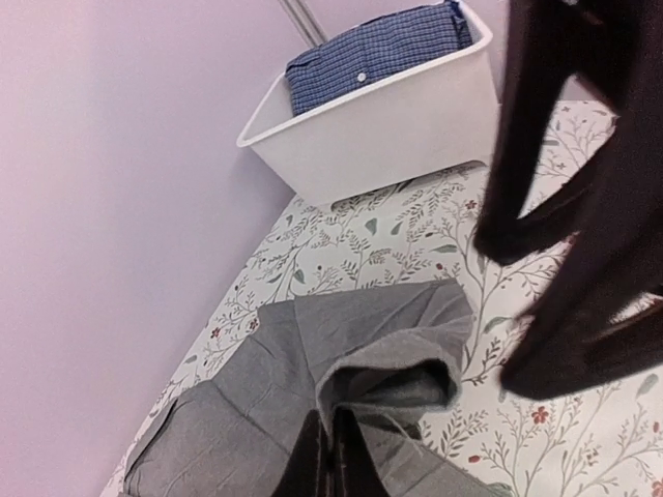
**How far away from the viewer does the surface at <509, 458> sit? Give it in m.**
~0.213m.

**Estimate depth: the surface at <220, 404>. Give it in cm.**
~38.4cm.

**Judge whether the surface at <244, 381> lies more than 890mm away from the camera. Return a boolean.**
False

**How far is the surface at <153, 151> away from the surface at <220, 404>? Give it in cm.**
~35.2cm.

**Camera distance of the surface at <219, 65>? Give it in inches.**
~19.8in.

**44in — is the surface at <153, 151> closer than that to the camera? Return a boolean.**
True

